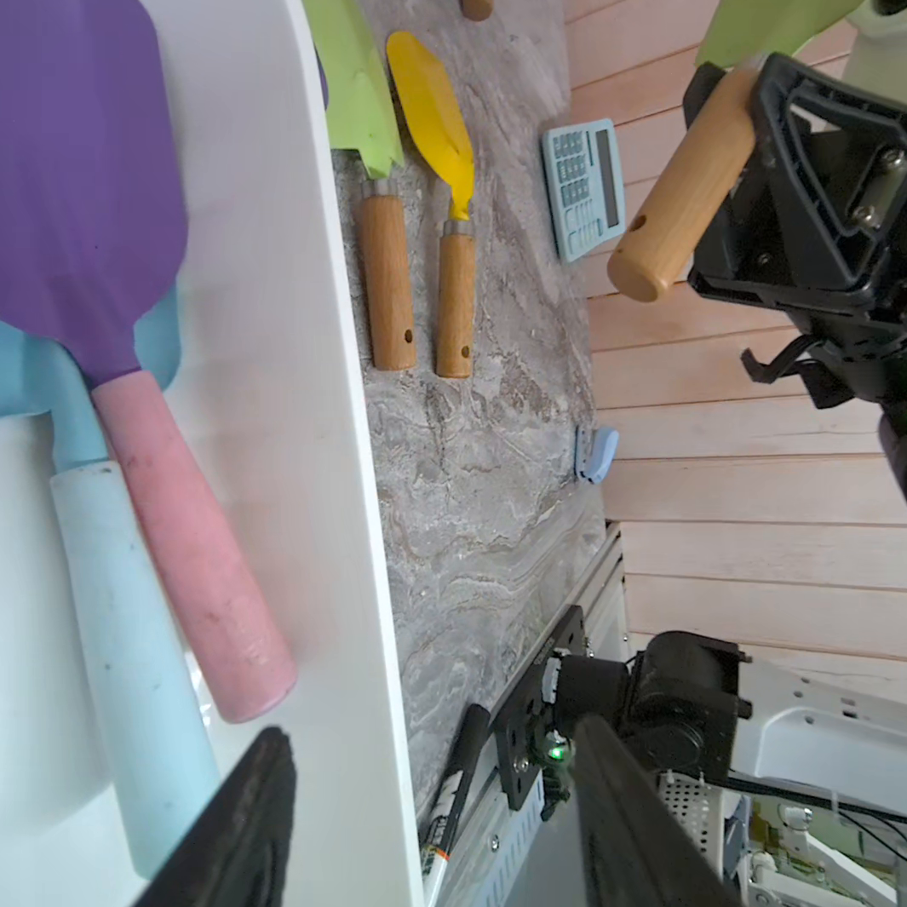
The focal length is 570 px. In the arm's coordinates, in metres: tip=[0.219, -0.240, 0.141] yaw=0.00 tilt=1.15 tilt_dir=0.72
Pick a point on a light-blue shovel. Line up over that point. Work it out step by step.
Light-blue shovel: at (126, 652)
Spot straight below the gripper: (99, 674)
Gap right in the image ≈ 0.004 m
Gap up in the image ≈ 0.004 m
Image right, in the arm's axes = (cos(yaw), sin(yaw)) = (cos(0.00), sin(0.00)) = (1.000, 0.000)
Image up, in the arm's axes = (-sin(yaw), cos(yaw)) = (0.000, 1.000)
Move = gap right · image right + gap up · image up = 0.004 · (1.000, 0.000) + 0.004 · (0.000, 1.000) = (0.004, 0.004) m
New position = tip + move = (0.219, -0.240) + (0.004, 0.004) = (0.223, -0.236) m
Length of the move = √(0.004² + 0.004²) = 0.006 m
Lined up before the move (within 0.02 m)? 0.006 < 0.02, so yes
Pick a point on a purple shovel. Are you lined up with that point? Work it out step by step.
Purple shovel: at (31, 165)
Spot straight below the gripper: (99, 674)
Gap right in the image ≈ -0.026 m
Gap up in the image ≈ 0.119 m
Image right, in the arm's axes = (cos(yaw), sin(yaw)) = (cos(0.00), sin(0.00)) = (1.000, 0.000)
Image up, in the arm's axes = (-sin(yaw), cos(yaw)) = (0.000, 1.000)
Move = gap right · image right + gap up · image up = -0.026 · (1.000, 0.000) + 0.119 · (0.000, 1.000) = (-0.026, 0.119) m
New position = tip + move = (0.219, -0.240) + (-0.026, 0.119) = (0.193, -0.121) m
Length of the move = √((-0.026)² + 0.119²) = 0.122 m
Lined up (within 0.02 m)? 0.122 ≥ 0.02, so no
